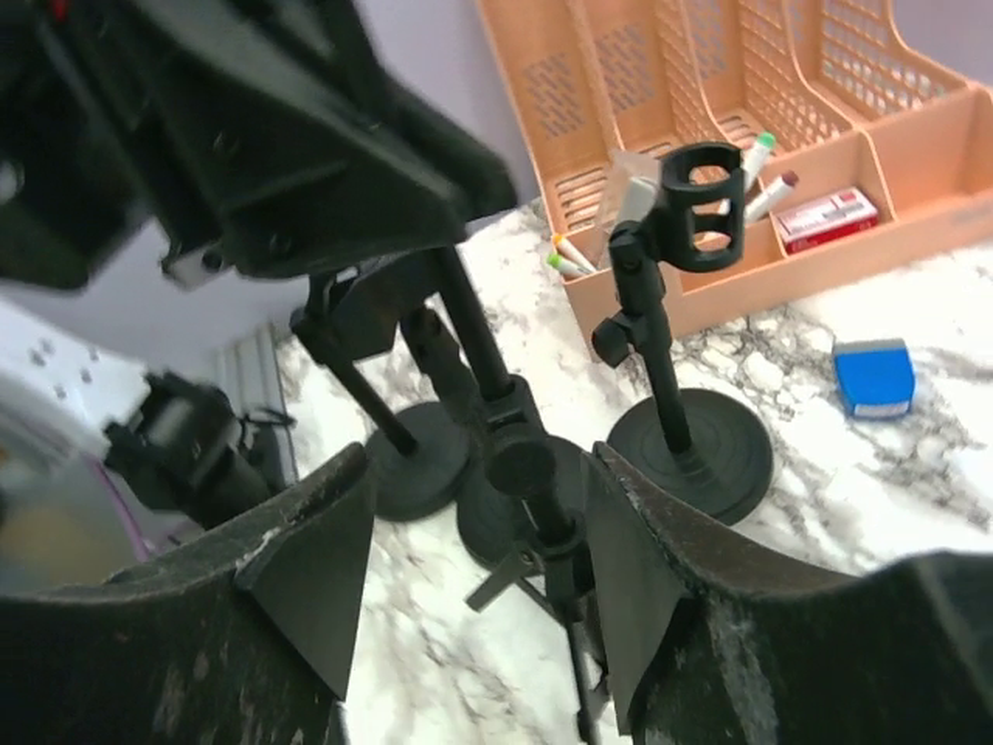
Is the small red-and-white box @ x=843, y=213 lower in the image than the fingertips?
no
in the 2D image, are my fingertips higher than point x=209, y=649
yes
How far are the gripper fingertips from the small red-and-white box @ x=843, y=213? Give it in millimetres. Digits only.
438
